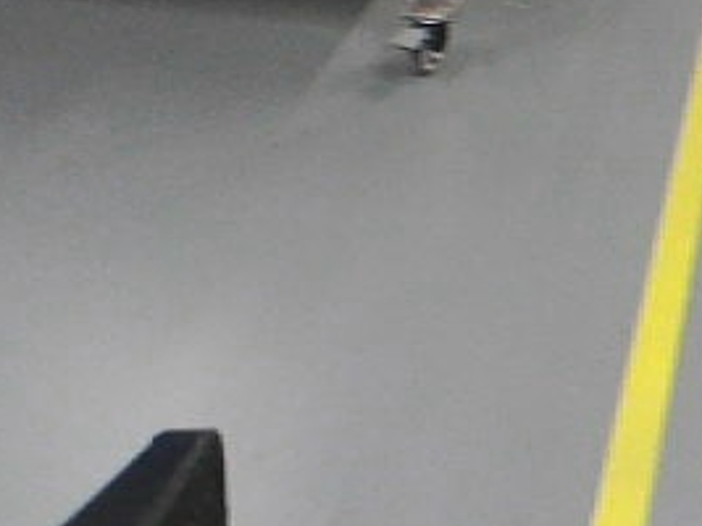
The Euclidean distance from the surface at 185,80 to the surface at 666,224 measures 0.86 m.
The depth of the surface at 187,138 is 2.09 m.
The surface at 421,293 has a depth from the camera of 1.77 m.
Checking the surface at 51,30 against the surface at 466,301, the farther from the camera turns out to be the surface at 51,30.
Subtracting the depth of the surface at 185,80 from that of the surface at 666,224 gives -0.33 m.
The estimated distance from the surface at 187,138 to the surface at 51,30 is 0.52 m.
